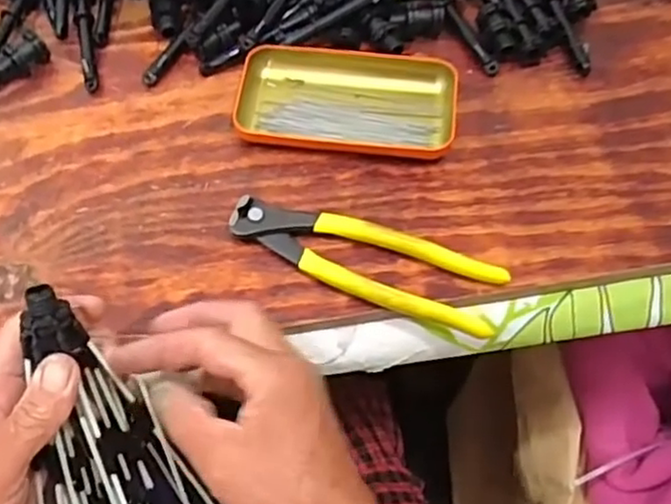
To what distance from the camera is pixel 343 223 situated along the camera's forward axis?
16.61 inches

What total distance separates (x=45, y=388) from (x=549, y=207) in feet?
1.04

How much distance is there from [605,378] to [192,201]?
47.9 cm

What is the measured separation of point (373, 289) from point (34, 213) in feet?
0.74

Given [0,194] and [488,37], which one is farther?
[488,37]

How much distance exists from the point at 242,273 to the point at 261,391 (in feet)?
0.41

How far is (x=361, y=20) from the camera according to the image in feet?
1.63

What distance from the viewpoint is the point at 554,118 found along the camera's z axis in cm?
48.2

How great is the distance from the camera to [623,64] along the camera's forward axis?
1.667 feet

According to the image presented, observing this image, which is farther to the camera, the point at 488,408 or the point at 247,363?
the point at 488,408

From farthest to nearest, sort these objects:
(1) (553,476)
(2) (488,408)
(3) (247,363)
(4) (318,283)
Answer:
1. (2) (488,408)
2. (1) (553,476)
3. (4) (318,283)
4. (3) (247,363)

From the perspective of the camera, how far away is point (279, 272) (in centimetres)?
41.9

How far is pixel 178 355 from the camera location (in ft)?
1.06

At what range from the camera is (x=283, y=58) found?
48.7 cm

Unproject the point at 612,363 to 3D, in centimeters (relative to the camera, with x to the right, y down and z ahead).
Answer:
(27.7, 11.2, 70.8)

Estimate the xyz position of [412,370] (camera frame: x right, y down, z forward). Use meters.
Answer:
(0.141, 0.216, 1.273)

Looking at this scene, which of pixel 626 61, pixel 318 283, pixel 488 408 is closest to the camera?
pixel 318 283

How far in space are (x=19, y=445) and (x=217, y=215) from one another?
18.9 cm

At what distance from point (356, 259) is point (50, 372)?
191mm

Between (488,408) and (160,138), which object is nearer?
(160,138)

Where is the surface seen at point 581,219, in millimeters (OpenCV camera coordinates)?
(154, -20, 443)

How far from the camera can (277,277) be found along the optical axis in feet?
1.37

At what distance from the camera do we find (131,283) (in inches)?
16.26
